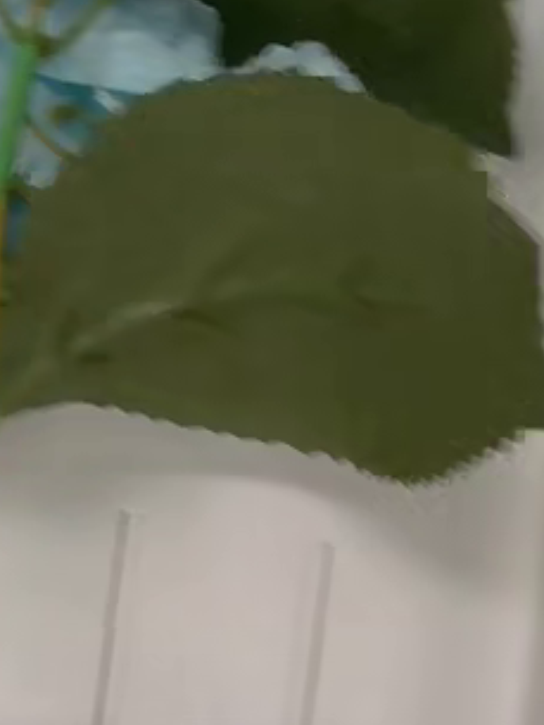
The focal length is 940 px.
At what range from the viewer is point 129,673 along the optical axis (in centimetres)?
23.6

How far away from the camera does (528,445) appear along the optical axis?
0.23 m

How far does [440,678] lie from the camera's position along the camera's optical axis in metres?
0.23

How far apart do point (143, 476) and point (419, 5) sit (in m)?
0.13

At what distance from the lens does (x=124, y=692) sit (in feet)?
0.77

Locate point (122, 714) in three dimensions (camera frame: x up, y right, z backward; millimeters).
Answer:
(-87, -37, -236)

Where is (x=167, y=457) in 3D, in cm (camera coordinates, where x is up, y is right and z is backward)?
(-2.4, -2.6, -23.6)

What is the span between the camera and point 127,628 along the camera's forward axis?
236mm

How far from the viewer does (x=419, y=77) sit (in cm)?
22.1

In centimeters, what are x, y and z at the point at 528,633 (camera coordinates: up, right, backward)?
(-6.7, 6.3, -23.1)

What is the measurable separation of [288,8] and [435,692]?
167 millimetres

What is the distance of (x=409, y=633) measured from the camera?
0.765ft

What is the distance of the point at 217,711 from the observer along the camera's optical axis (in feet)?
0.77

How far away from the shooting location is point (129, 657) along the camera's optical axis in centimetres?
23.6
